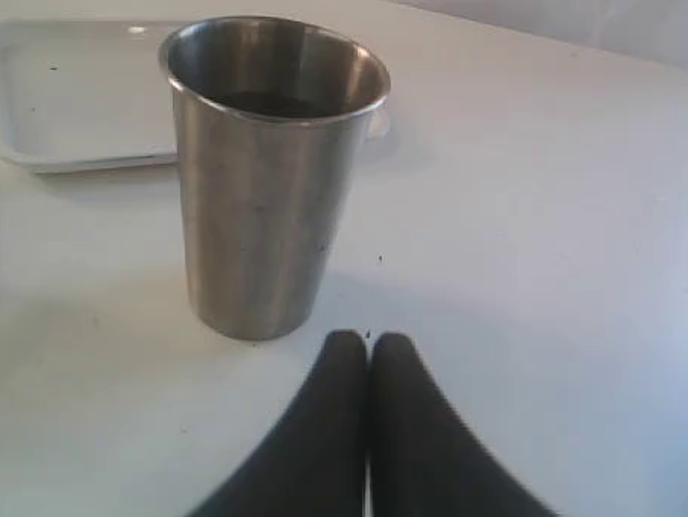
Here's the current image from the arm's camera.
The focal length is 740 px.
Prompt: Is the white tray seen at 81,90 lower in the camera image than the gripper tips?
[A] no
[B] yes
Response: [A]

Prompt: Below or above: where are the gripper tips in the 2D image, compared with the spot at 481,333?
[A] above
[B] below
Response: [B]

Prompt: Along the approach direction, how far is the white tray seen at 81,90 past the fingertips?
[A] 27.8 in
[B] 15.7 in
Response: [B]

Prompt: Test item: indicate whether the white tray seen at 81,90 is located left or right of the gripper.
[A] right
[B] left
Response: [B]

